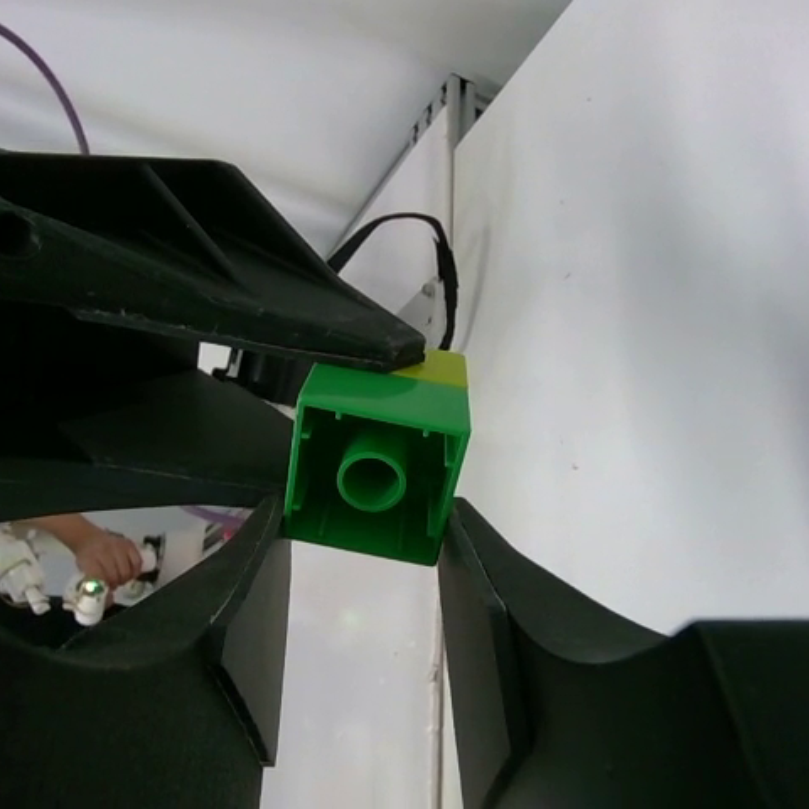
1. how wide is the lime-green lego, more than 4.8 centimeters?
No.
